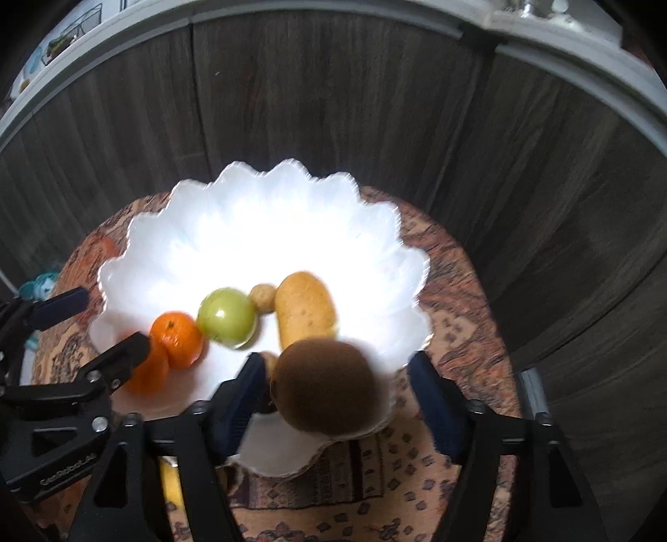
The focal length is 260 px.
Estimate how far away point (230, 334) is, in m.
0.17
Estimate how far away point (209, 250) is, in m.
0.24
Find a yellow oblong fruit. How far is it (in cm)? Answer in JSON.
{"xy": [304, 305], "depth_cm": 18.7}
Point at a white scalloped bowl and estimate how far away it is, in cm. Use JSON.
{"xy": [249, 228], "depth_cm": 25.5}
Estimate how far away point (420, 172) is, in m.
0.47
